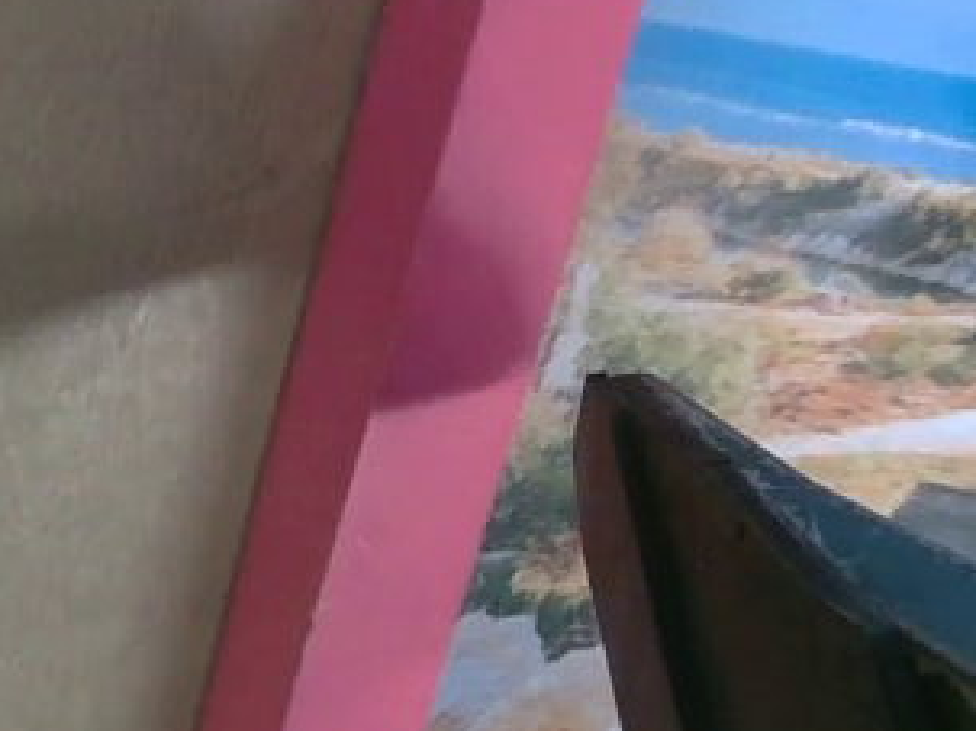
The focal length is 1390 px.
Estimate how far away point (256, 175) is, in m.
0.160
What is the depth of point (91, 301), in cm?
15.6
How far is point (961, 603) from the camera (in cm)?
8.5
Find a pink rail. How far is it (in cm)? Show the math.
Pixel: (488, 130)
Opposite edges: (357, 123), (585, 190)
Size in the image = √((585 − 357)² + (190 − 123)²) = 238 px
Real size ≈ 2.7 cm
Depth = focal length × real size ÷ size in the image = 1390 × 2.7 ÷ 238 = 15.8 cm
